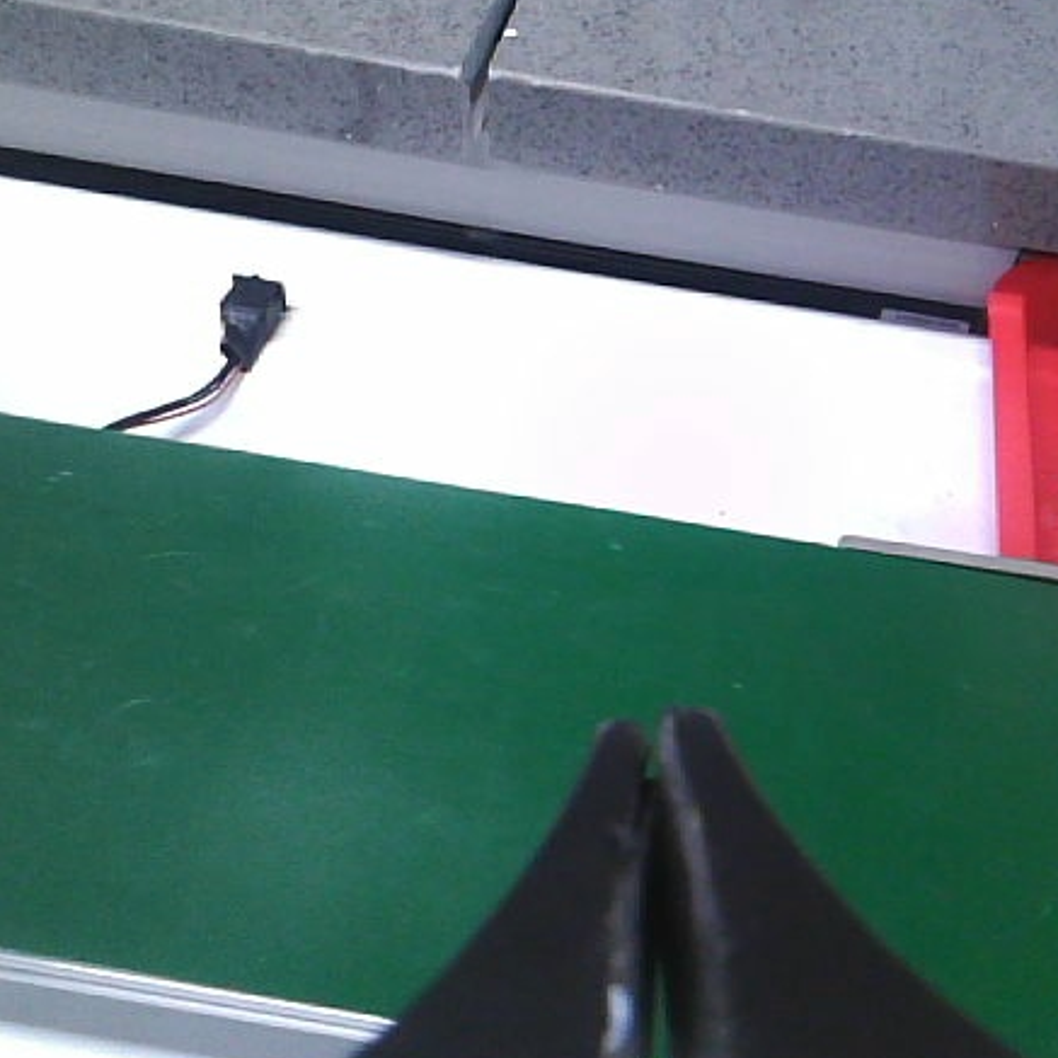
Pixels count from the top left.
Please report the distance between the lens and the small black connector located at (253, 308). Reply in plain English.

The distance between the lens and the small black connector located at (253, 308) is 18.7 inches.

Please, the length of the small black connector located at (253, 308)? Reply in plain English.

The longest visible dimension of the small black connector located at (253, 308) is 1.4 inches.

